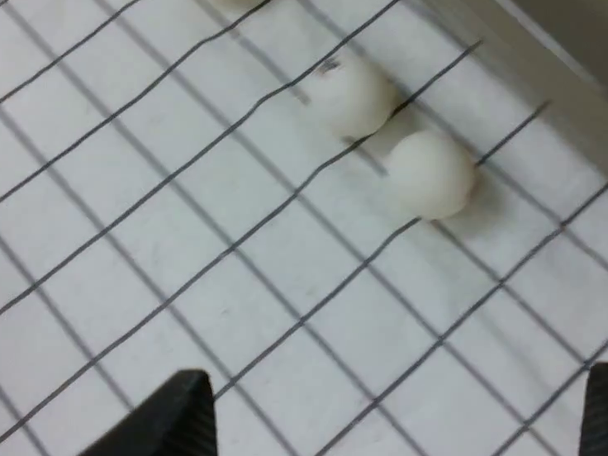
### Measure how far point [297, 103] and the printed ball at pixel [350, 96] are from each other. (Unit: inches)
1.9

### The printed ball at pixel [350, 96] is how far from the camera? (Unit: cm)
33.1

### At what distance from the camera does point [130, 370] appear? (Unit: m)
0.336

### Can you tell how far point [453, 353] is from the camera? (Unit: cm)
31.6

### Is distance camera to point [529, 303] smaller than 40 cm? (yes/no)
yes

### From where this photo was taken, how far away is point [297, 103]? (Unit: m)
0.373

